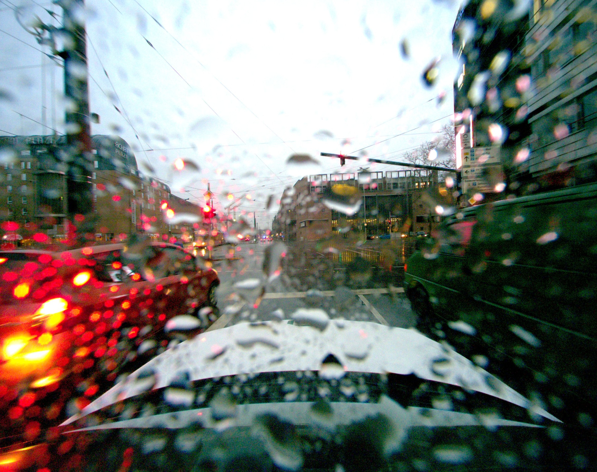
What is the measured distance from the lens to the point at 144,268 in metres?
3.34

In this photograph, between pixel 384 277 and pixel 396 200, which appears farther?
pixel 396 200

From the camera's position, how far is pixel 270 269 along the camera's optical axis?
9.99 metres

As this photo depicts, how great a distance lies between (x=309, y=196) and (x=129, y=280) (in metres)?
67.4

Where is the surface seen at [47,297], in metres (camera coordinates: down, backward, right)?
(0.57, -2.08, -2.38)

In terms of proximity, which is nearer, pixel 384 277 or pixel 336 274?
pixel 384 277

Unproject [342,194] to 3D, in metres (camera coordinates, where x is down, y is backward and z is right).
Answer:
(-11.99, -68.08, 12.07)

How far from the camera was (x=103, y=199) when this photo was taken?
17.9ft

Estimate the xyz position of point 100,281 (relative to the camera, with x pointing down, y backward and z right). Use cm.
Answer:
(49, -236, -213)

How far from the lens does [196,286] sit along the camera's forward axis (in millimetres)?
4096

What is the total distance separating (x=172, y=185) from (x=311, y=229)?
58.0m

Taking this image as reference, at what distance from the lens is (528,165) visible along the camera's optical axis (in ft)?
41.6

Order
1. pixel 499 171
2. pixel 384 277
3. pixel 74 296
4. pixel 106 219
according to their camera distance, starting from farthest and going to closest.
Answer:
1. pixel 499 171
2. pixel 384 277
3. pixel 106 219
4. pixel 74 296

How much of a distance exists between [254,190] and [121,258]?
1087 centimetres

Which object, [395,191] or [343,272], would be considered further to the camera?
[395,191]

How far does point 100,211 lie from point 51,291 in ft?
13.4

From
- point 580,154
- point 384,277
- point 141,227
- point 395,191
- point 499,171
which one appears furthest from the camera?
point 395,191

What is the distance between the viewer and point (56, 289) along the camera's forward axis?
2385 millimetres

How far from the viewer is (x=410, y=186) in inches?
618

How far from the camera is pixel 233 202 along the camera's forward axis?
12903mm

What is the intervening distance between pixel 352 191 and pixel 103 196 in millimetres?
66812

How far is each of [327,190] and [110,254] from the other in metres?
69.1

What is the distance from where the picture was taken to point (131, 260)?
2860 millimetres
